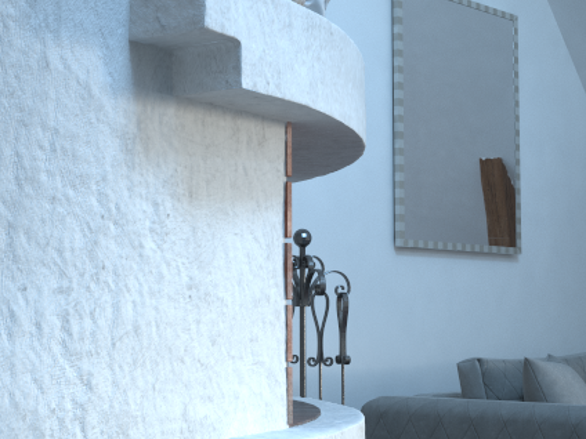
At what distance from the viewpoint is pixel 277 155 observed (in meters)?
2.84

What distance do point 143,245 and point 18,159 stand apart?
0.32m

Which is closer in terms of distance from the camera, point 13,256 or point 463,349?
point 13,256

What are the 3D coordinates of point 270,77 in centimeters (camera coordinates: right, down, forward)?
(-5, -29, 255)

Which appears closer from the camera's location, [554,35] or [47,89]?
[47,89]

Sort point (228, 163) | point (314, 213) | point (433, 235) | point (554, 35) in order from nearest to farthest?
point (228, 163)
point (314, 213)
point (433, 235)
point (554, 35)

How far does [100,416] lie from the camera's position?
2299mm

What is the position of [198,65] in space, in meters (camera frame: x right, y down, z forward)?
(-0.19, -0.31, 2.50)

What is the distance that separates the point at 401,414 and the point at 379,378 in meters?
0.60

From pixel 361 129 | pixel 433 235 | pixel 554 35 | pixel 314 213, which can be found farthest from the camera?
pixel 554 35

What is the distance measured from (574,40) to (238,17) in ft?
14.2

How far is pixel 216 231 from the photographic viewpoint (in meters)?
2.63

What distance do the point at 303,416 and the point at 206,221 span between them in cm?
75

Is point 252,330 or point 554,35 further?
point 554,35

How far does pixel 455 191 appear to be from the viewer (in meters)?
5.62

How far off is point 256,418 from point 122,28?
905mm

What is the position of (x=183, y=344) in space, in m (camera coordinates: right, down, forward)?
(-0.23, 0.26, 2.51)

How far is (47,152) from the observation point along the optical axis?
2306 mm

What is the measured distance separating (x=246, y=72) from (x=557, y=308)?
4146 millimetres

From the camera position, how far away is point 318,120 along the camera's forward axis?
2.87 meters

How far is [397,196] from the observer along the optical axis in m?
5.31

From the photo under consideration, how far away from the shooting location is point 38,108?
90.4 inches

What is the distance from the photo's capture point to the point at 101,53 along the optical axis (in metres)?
2.40
